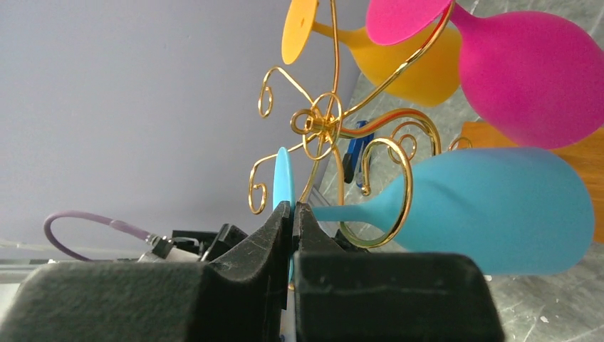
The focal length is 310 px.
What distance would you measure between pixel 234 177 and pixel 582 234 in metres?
0.733

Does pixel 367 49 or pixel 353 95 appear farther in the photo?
pixel 353 95

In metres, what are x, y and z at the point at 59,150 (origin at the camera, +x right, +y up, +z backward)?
(-0.533, 0.040, -0.656)

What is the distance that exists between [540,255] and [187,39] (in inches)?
27.29

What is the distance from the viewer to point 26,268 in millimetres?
685

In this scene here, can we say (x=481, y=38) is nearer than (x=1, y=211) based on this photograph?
Yes

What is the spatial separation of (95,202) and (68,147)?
0.144 meters

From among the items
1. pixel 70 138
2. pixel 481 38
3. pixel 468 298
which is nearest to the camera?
pixel 468 298

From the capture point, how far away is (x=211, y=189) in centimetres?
80.7

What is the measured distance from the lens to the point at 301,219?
0.114 meters

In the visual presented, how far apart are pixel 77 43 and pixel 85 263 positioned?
0.741 metres

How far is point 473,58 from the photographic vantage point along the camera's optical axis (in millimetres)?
198

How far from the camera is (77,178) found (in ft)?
2.266

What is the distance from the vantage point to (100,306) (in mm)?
30

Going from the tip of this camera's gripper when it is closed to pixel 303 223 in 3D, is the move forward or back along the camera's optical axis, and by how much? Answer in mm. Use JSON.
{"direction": "back", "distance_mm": 40}

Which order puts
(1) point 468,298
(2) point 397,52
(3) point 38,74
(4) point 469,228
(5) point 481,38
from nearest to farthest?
(1) point 468,298 < (4) point 469,228 < (5) point 481,38 < (2) point 397,52 < (3) point 38,74

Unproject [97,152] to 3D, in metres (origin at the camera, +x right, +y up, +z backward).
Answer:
(-0.468, 0.039, -0.681)

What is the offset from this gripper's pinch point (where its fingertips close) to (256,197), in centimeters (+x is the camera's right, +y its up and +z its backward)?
(-13.7, -5.8, -71.2)

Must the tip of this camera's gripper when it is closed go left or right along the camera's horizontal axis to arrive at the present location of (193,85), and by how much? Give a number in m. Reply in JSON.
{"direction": "left", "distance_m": 0.250}

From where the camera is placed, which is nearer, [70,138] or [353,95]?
[70,138]

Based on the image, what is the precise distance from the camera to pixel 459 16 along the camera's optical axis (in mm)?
182

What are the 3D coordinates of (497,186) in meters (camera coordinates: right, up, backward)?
(0.102, -0.009, -0.165)

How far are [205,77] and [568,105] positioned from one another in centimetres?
65.4

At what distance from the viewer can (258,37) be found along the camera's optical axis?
0.694 meters

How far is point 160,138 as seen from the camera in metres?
0.712

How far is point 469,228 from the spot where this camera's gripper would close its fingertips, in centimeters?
9.2

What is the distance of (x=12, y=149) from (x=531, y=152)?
2.840 ft
